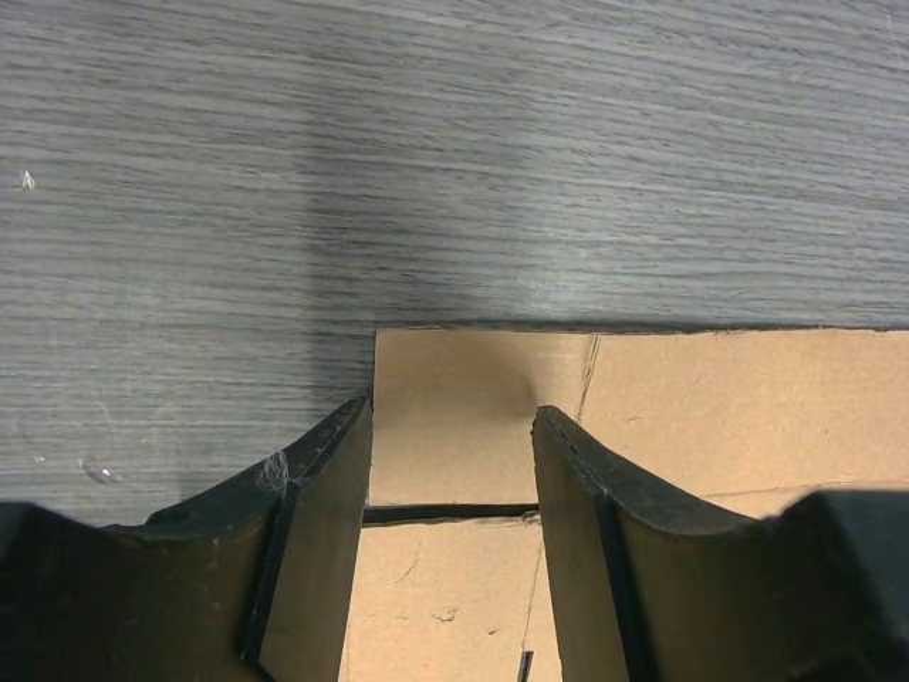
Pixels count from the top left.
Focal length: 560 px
jaw tips to the cardboard near (753, 419) forward along the approach axis: 0.6 inches.
gripper lateral delta to the cardboard near (753, 419): 3.9 inches right.
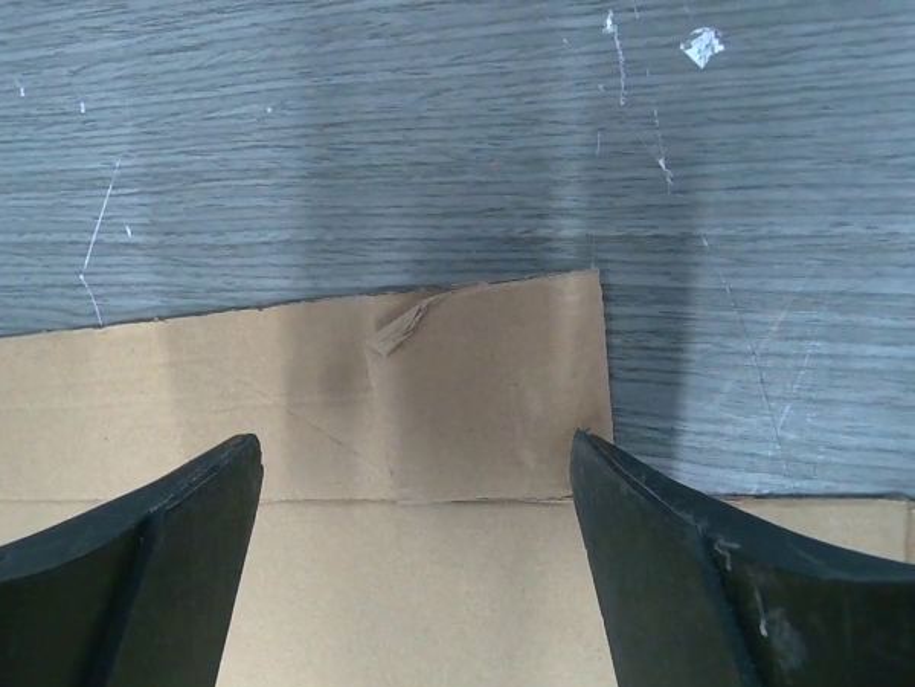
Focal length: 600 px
jaw tips to the cardboard near (127, 400) forward along the approach axis: 1.3 inches.
gripper lateral delta to the cardboard near (127, 400): 3.5 inches left.
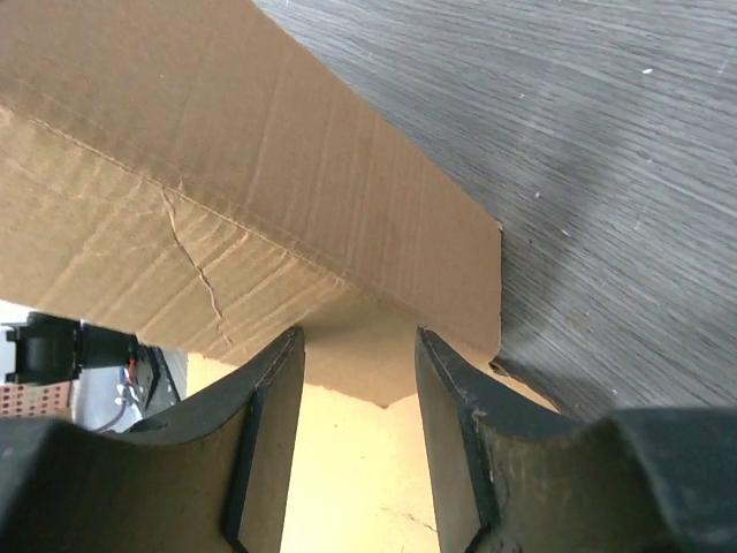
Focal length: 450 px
gripper lateral delta to the cardboard near (205, 196): 1.3 inches left.
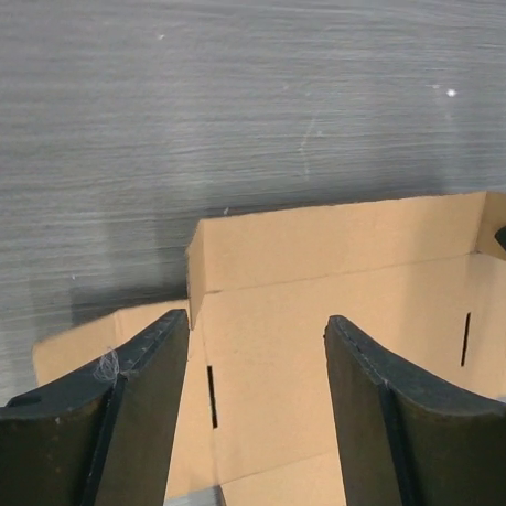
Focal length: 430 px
gripper lateral delta to the cardboard near (416, 269): 5.4 inches right.
